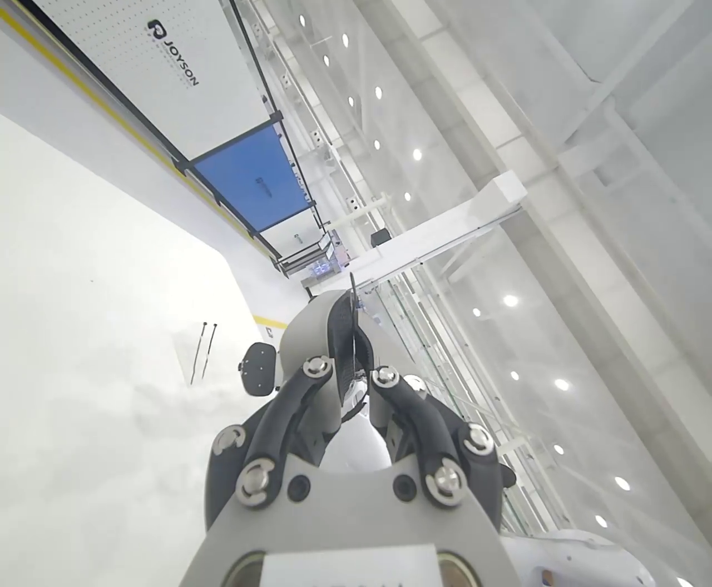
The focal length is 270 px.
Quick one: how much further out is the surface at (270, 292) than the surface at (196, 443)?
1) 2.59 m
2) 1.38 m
1)
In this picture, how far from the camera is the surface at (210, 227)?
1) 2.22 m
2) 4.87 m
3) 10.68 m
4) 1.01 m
1)
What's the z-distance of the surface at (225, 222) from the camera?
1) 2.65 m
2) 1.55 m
1)
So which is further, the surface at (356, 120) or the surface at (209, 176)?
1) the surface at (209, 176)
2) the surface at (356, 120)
2)
